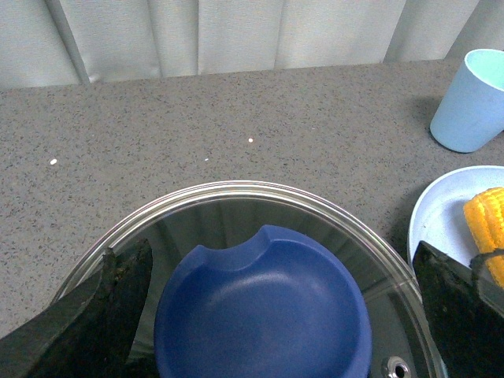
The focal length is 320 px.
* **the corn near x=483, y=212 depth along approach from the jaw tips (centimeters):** 12.6
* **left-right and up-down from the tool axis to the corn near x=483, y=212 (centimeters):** right: 17.3, then down: 6.8
